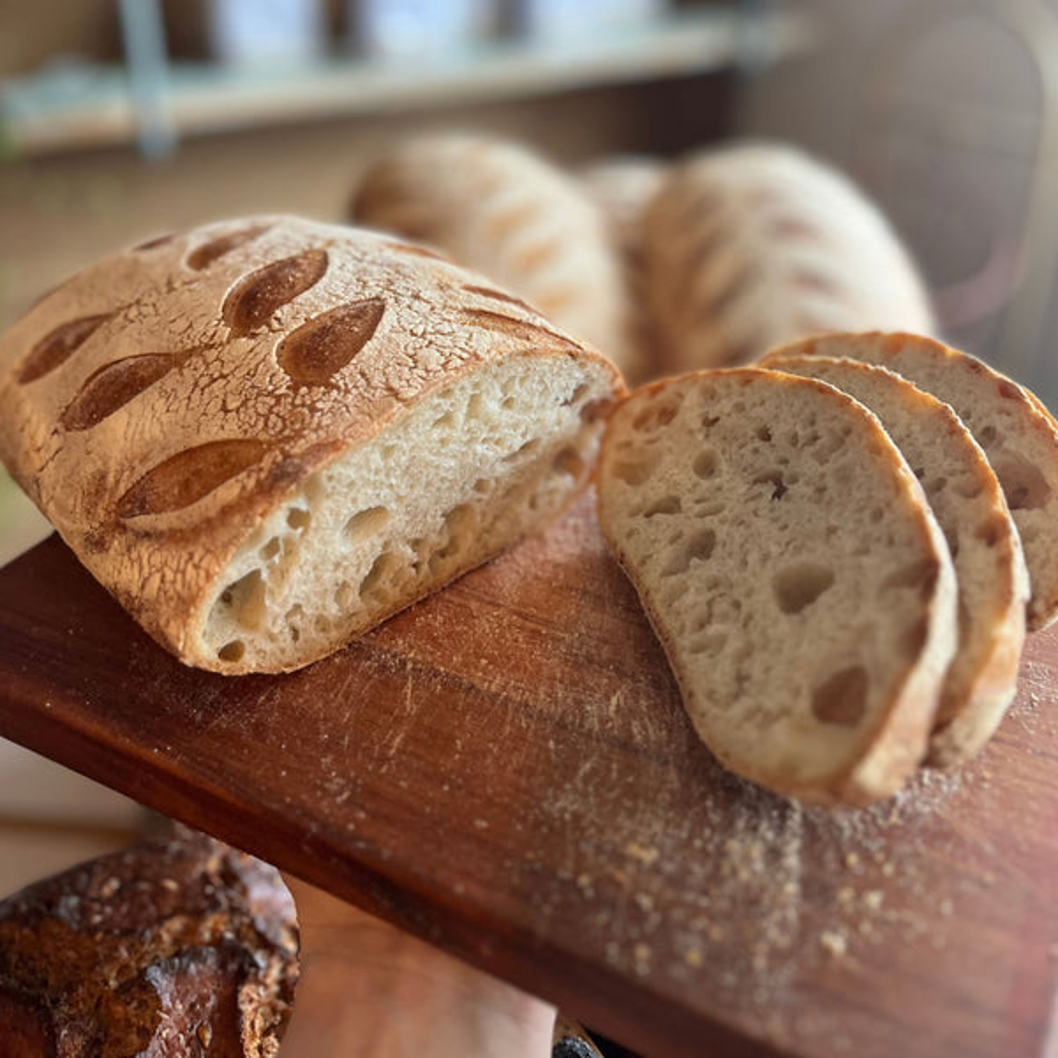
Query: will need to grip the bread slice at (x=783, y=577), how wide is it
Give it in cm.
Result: roughly 8.7 cm
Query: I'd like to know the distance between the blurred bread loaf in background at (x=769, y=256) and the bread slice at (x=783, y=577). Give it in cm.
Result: roughly 29.6 cm
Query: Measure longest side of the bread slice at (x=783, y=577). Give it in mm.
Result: roughly 134 mm
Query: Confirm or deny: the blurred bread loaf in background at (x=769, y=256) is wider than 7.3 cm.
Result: yes
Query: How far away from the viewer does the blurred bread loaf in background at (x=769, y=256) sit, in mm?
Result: roughly 759 mm
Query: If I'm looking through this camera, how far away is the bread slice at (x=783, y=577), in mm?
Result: roughly 498 mm
